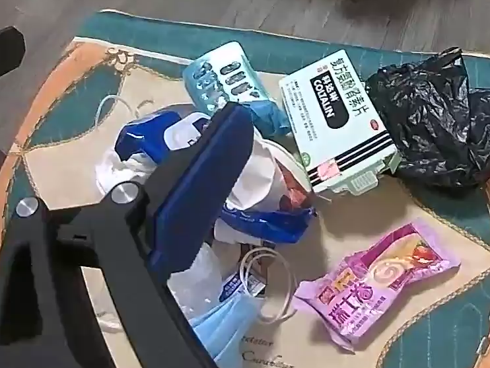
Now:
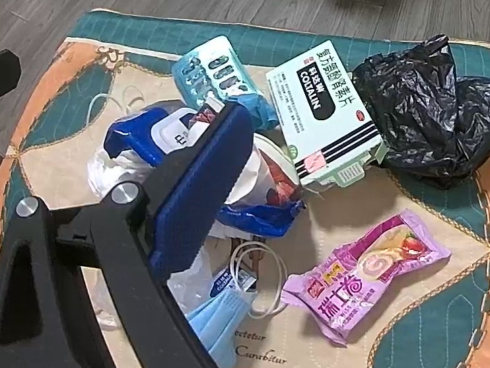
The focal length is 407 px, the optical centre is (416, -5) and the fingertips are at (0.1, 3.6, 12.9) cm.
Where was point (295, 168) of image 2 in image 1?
[307, 176]
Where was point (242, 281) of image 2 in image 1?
[251, 286]
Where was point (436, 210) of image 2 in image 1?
[447, 219]
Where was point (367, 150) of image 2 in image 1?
[381, 160]
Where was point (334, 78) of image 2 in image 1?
[348, 87]
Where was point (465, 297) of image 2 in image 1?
[474, 305]
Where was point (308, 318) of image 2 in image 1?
[318, 325]
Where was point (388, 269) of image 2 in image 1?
[399, 277]
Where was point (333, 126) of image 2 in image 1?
[347, 135]
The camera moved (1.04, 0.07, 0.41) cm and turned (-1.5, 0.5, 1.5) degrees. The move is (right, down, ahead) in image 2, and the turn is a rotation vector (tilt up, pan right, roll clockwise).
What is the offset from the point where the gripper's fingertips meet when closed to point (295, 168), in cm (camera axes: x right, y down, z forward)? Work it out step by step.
Match in image 1: (307, 176)
Lens distortion: too large to triangulate
Depth ≈ 27.6 cm
Right of the camera ≈ -9.1 cm
Down from the camera ≈ 13.0 cm
From the fingertips = (right, down, depth) − fingertips = (-9.1, 13.0, 27.6) − (0.1, 3.6, 12.9) = (-9.2, 9.4, 14.7) cm
Would closing now pinch that exact spot? no
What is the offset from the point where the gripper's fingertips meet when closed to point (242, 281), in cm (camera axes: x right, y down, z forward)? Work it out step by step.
Match in image 1: (251, 286)
Lens distortion: too large to triangulate
Depth ≈ 21.8 cm
Right of the camera ≈ -12.5 cm
Down from the camera ≈ 20.5 cm
From the fingertips = (right, down, depth) − fingertips = (-12.5, 20.5, 21.8) − (0.1, 3.6, 12.9) = (-12.6, 16.9, 8.9) cm
Would closing now pinch that exact spot? no
